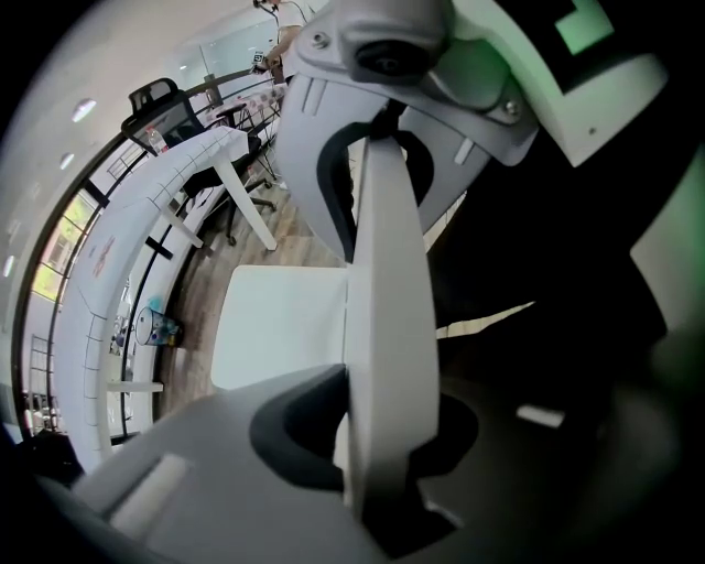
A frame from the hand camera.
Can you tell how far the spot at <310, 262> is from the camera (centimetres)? The depth is 99.3 cm.
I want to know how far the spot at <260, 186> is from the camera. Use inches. Depth: 50.0 in.
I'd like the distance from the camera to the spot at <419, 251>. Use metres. The spot at <419, 251> sits about 0.056 m away.
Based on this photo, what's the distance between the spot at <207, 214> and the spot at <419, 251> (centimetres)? ~167.0 cm
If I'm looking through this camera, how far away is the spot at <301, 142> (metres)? Estimated at 0.068 m.
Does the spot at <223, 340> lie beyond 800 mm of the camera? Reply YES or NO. NO
